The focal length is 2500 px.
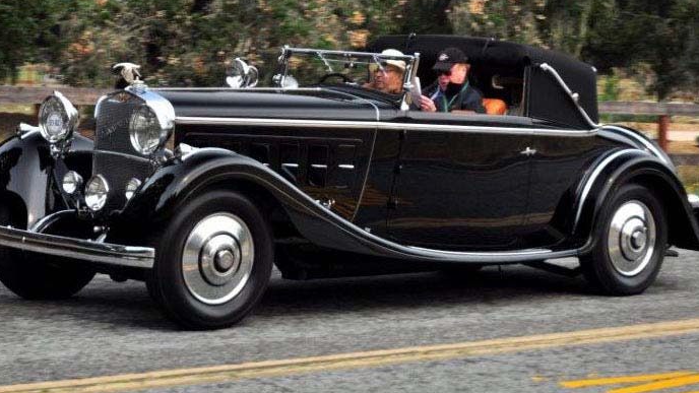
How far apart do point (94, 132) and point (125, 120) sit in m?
0.59

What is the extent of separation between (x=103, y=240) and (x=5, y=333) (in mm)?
722

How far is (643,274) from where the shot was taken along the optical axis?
16.3m

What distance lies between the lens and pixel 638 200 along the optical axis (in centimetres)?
1633

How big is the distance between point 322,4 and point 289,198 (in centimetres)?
1472

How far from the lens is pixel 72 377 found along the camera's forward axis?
10.7 m

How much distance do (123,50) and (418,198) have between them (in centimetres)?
1372

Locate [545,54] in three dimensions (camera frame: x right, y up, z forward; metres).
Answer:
(1.26, 0.92, 16.12)

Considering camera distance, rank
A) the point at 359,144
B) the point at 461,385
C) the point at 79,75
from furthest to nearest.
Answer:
1. the point at 79,75
2. the point at 359,144
3. the point at 461,385

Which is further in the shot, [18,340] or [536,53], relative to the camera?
[536,53]

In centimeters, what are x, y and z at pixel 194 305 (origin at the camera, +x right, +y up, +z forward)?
(-79, -55, 1265)

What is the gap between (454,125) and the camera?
48.7 ft

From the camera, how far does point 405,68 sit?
1505 centimetres

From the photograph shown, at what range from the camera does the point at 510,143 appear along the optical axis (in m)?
15.4

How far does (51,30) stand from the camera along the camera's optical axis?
93.6ft

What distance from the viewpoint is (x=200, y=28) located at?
28.8 metres

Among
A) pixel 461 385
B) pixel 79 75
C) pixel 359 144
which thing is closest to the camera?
pixel 461 385

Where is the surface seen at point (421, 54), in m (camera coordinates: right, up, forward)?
(0.48, 0.96, 16.80)

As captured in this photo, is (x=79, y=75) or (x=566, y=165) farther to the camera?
(x=79, y=75)

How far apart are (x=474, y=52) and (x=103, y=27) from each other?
12.7m

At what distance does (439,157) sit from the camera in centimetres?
1478

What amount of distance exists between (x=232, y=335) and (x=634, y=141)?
195 inches
